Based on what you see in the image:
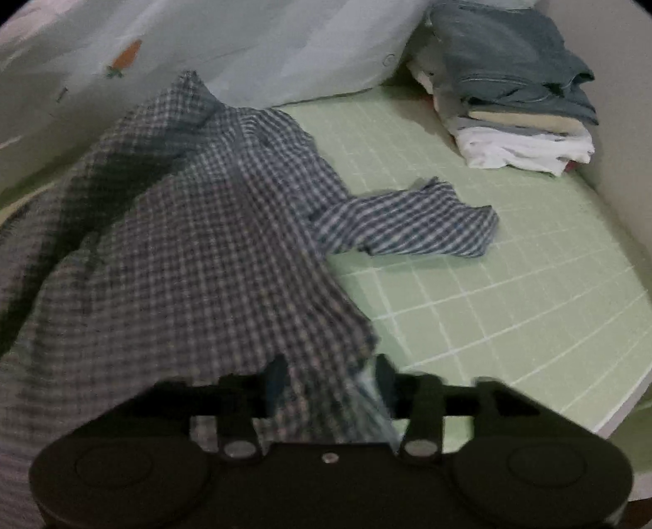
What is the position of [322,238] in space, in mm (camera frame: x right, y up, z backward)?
(-3, 24, -282)

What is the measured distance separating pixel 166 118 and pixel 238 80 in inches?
6.58

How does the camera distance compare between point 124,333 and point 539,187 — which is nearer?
point 124,333

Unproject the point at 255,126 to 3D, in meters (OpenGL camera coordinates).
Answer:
(-0.098, 0.193, -0.390)

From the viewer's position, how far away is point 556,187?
0.403 metres

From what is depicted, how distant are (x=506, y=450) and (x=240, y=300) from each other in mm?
242

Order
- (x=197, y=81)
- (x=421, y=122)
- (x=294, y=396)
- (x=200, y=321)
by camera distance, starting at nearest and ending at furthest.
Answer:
1. (x=294, y=396)
2. (x=200, y=321)
3. (x=197, y=81)
4. (x=421, y=122)

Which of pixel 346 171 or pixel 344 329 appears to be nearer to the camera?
pixel 344 329

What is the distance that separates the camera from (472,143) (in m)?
0.396

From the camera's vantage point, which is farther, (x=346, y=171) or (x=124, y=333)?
(x=346, y=171)

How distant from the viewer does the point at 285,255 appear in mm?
288

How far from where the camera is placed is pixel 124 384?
205 millimetres

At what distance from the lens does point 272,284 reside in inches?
10.70

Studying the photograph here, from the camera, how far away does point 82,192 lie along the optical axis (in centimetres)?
27.9

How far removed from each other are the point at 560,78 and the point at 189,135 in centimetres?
52.1

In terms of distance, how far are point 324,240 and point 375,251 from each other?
0.048 metres

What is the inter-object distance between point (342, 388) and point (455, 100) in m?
0.438

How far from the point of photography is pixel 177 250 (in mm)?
290

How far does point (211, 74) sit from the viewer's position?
0.421 m

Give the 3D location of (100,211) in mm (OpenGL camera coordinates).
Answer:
(-279, 71, -304)

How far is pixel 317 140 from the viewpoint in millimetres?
427

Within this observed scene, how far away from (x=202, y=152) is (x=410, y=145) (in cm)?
30.0

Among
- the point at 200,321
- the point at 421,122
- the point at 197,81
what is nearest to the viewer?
the point at 200,321
